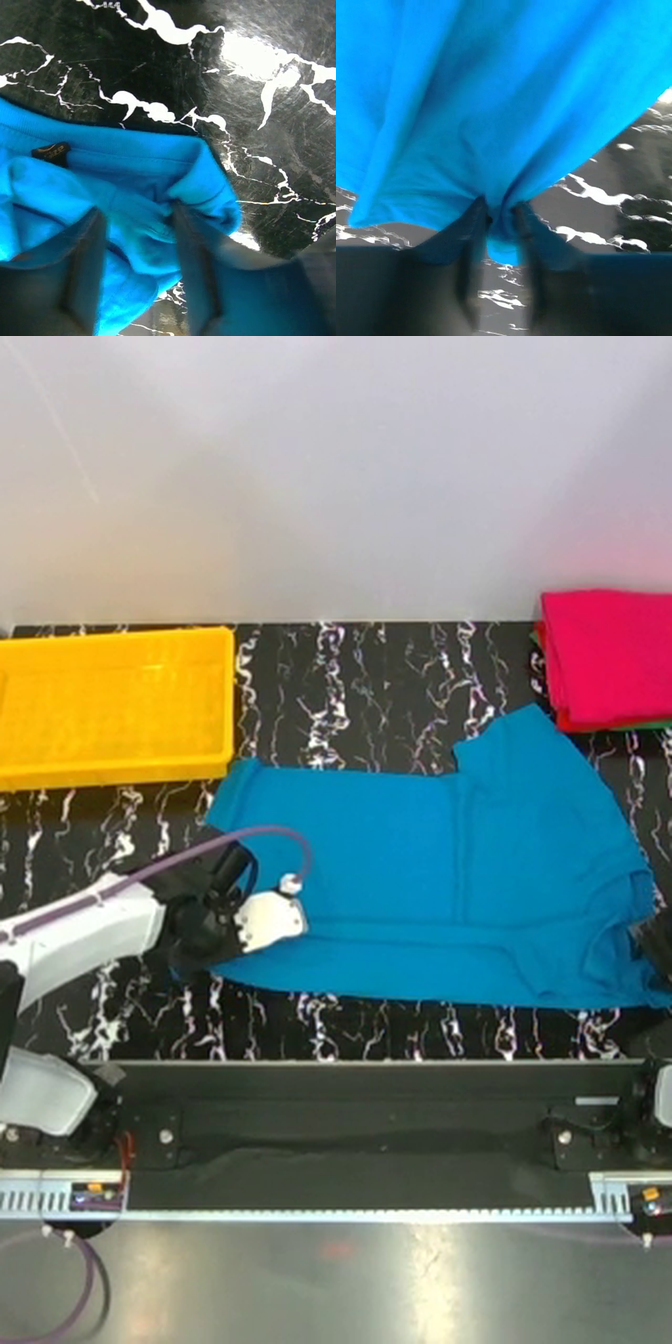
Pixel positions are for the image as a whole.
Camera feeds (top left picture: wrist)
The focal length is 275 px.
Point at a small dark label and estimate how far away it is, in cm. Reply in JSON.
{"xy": [50, 152], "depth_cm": 12.9}
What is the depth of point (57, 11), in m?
0.102
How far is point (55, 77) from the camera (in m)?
0.116
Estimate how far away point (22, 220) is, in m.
0.141
